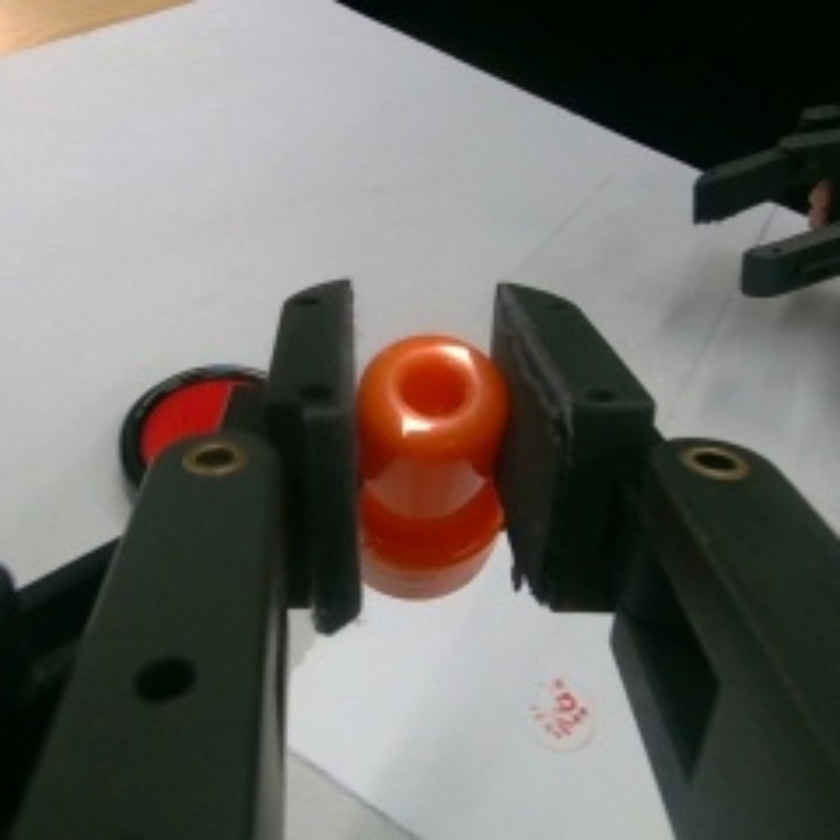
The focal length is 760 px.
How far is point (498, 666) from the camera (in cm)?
22.2
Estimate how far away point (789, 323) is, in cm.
38.5
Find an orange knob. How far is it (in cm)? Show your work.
Location: (428, 400)
Endpoints: (432, 337), (432, 596)
Size in pixels = 596 - 337 = 259 px
True size: about 3.8 cm
Depth = focal length * true size / size in pixels = 760 * 3.8 / 259 = 11.2 cm
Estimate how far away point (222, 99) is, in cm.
41.9
